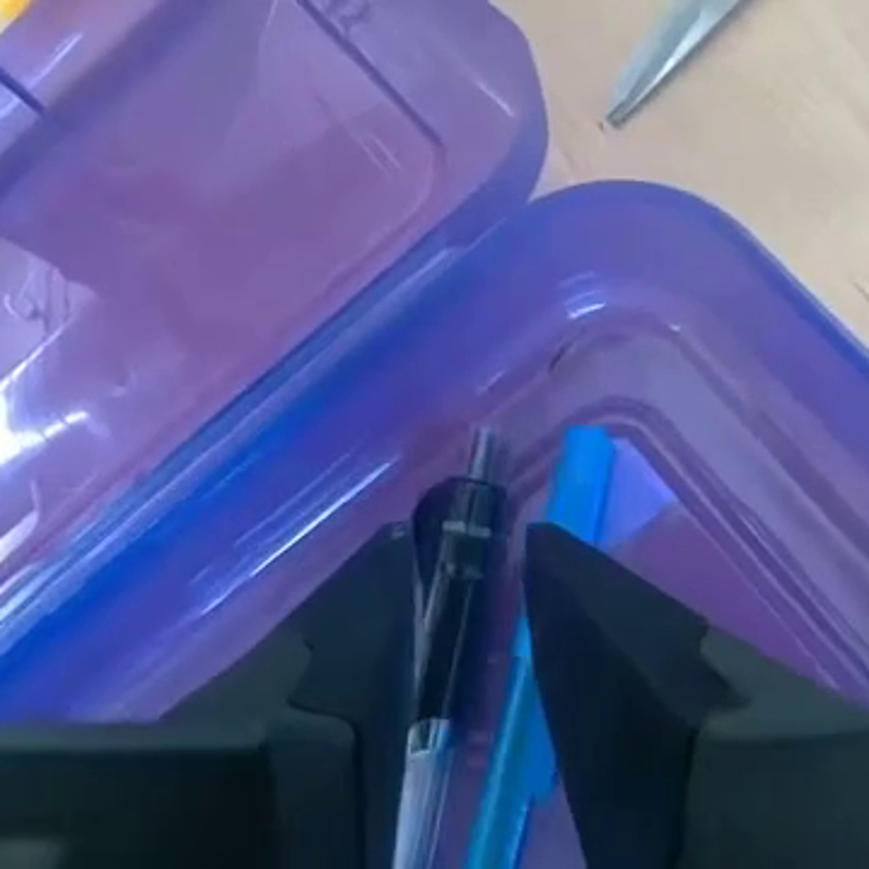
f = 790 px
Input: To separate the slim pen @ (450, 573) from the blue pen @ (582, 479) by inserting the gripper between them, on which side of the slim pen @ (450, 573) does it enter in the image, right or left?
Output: right
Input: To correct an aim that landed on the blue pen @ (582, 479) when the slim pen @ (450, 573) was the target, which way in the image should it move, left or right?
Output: left
